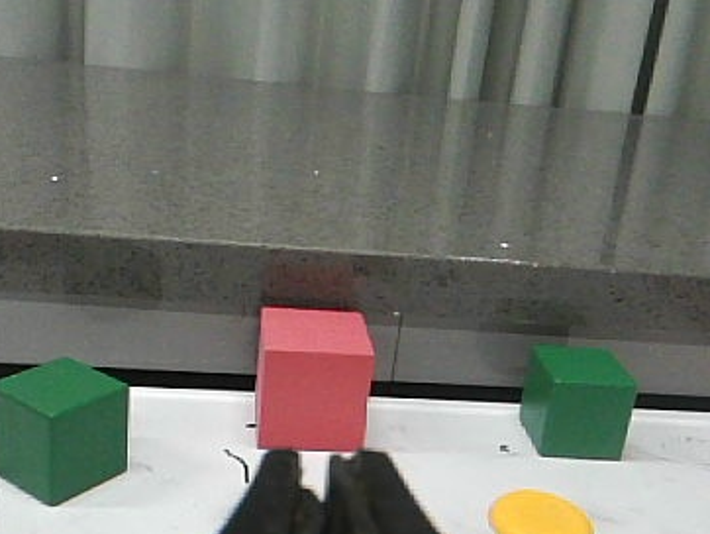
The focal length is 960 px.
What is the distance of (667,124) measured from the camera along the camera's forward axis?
1154 millimetres

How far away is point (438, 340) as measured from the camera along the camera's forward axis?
59.9 centimetres

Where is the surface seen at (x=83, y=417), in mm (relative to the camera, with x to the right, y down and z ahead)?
(-130, 72, 455)

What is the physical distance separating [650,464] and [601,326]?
0.090 metres

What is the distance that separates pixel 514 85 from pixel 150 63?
445 mm

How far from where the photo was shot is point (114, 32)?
112.4cm

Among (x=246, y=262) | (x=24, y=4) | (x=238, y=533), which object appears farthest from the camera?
(x=24, y=4)

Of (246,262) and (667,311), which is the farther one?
(667,311)

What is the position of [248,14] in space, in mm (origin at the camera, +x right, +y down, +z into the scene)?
(-126, -296, 1141)

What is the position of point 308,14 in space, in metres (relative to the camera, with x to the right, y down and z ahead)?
(-0.055, -0.300, 1.161)

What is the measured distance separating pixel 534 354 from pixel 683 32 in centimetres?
76.8

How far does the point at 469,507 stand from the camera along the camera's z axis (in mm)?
492

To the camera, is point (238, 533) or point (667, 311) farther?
point (667, 311)

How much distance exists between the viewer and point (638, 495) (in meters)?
0.521

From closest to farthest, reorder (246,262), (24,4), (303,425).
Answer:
(303,425) < (246,262) < (24,4)

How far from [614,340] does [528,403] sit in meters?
0.077

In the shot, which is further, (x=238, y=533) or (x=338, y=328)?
(x=338, y=328)

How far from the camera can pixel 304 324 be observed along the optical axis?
1.769 ft

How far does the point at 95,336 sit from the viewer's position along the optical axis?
57.6 centimetres

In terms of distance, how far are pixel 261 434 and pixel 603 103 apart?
83.4 centimetres

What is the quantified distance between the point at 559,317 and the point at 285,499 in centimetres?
50.7

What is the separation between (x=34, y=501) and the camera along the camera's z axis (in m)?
0.456

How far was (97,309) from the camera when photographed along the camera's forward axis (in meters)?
0.569
